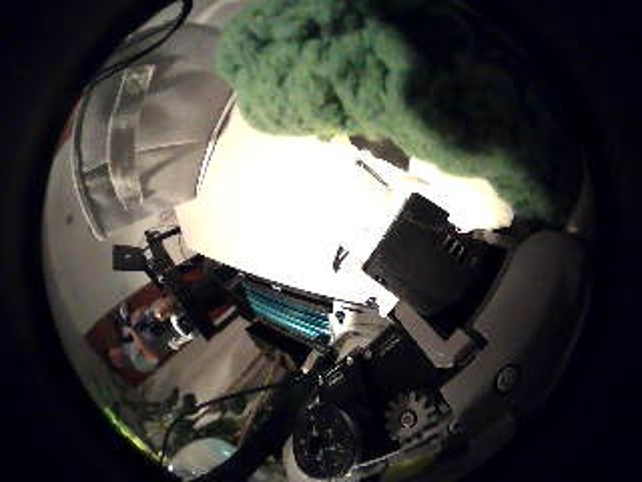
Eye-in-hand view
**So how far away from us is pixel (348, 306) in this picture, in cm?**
It's roughly 18.0cm from the lens.

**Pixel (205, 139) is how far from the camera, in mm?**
Roughly 114mm from the viewpoint.

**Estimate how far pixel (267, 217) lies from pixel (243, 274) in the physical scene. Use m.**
I'd say 0.227m.

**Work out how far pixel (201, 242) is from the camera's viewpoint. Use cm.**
About 23.7cm from the camera.

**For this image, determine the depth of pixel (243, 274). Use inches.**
It's about 11.9in away.

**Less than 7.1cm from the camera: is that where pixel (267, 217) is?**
no

